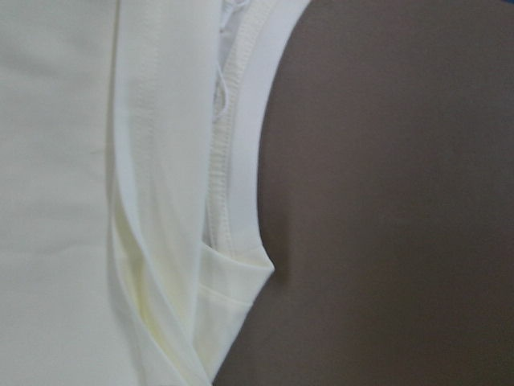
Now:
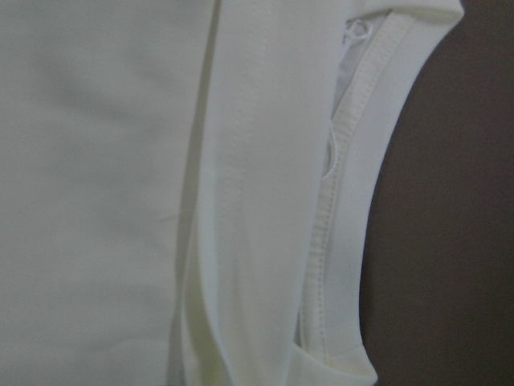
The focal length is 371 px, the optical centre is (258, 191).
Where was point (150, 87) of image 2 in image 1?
[73, 52]
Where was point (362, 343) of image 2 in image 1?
[262, 244]
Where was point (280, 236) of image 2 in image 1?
[186, 162]
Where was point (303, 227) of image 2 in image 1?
[203, 154]
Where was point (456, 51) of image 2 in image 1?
[323, 11]
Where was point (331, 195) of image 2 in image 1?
[226, 130]
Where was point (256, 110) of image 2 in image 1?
[159, 66]
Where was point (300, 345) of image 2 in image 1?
[211, 246]
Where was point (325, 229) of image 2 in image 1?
[224, 156]
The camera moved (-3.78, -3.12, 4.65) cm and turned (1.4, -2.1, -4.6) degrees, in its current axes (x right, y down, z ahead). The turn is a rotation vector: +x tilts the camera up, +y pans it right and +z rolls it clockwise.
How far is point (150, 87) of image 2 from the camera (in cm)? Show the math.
In image 1: (73, 52)
Lens distortion: small
With the camera's turn undone = (73, 52) rotated by (-1.4, 2.1, 4.6) degrees = (102, 51)
Parallax in x = 102 - 150 = -48 px
Pixels from centre = 102 - 258 = -156 px
Depth = (focal length · move right - pixels from centre · move ahead) / parallax = (371 · (-3.78) - (-156) · 4.65) / (-48) = (-1402.38 - (-725.4)) / (-48) = -676.98 / (-48) = 14.1 cm
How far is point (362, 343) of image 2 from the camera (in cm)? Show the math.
In image 1: (262, 244)
Lens distortion: small
With the camera's turn undone = (262, 244) rotated by (-1.4, 2.1, 4.6) degrees = (271, 254)
Parallax in x = 271 - 362 = -91 px
Pixels from centre = 271 - 258 = 13 px
Depth = (focal length · move right - pixels from centre · move ahead) / parallax = (371 · (-3.78) - 13 · 4.65) / (-91) = (-1402.38 - 60.45) / (-91) = -1462.83 / (-91) = 16.1 cm
